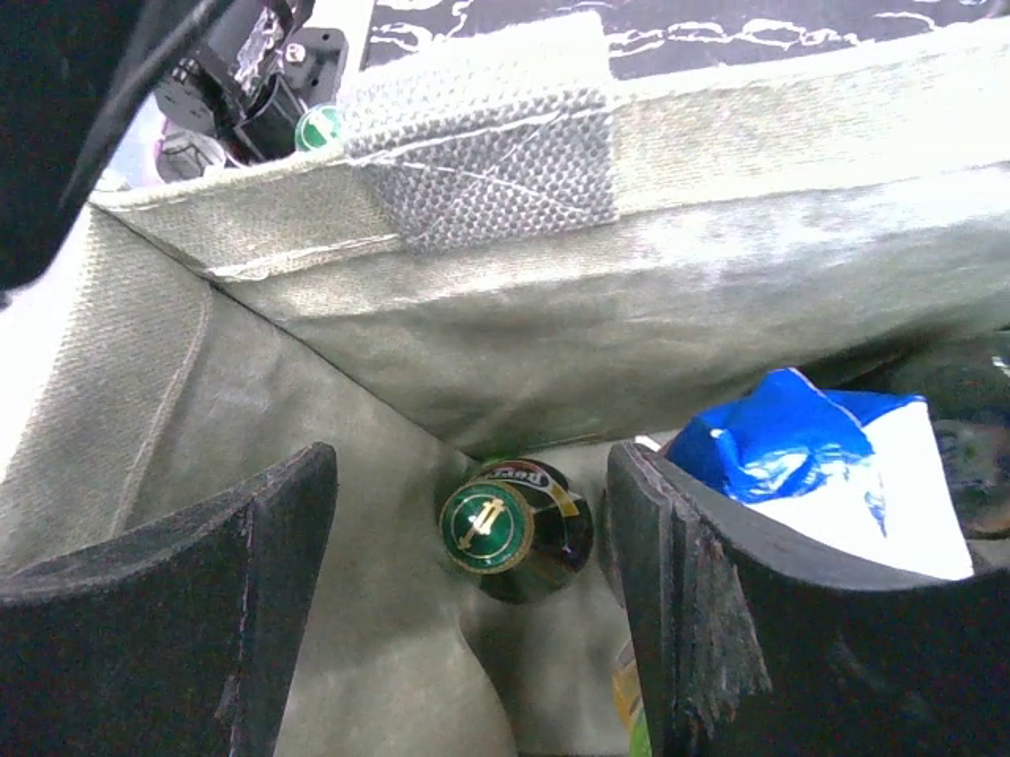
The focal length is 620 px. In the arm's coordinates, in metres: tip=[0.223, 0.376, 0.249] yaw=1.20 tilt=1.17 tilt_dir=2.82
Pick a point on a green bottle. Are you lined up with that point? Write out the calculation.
Green bottle: pixel (508, 529)
Where the gripper would land if lowered vertically: (493, 478)
Error right in the picture ≈ 0.005 m
Error up in the picture ≈ -0.014 m
Picture right, in the arm's axes = (cos(yaw), sin(yaw)) = (cos(1.20), sin(1.20)) = (0.362, 0.932)
Picture up, in the arm's axes = (-sin(yaw), cos(yaw)) = (-0.932, 0.362)
Move = error right * picture right + error up * picture up = 0.005 * (0.362, 0.932) + (-0.014) * (-0.932, 0.362) = (0.015, 0.000) m
Target = tip + move = (0.223, 0.376) + (0.015, 0.000) = (0.238, 0.376) m
Distance to move = sqrt(0.015^2 + 0.000^2) = 0.015 m
Lined up (within 0.02 m)? 0.015 < 0.02, so yes
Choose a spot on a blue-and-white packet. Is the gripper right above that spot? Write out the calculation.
Blue-and-white packet: pixel (821, 466)
Where the gripper would land if lowered vertically: (493, 478)
Error right in the picture ≈ 0.077 m
Error up in the picture ≈ -0.005 m
Picture right, in the arm's axes = (cos(yaw), sin(yaw)) = (cos(1.20), sin(1.20)) = (0.362, 0.932)
Picture up, in the arm's axes = (-sin(yaw), cos(yaw)) = (-0.932, 0.362)
Move = error right * picture right + error up * picture up = 0.077 * (0.362, 0.932) + (-0.005) * (-0.932, 0.362) = (0.033, 0.070) m
Target = tip + move = (0.223, 0.376) + (0.033, 0.070) = (0.256, 0.446) m
Distance to move = sqrt(0.033^2 + 0.070^2) = 0.077 m
Lined up (within 0.02 m)? 0.077 >= 0.02, so no
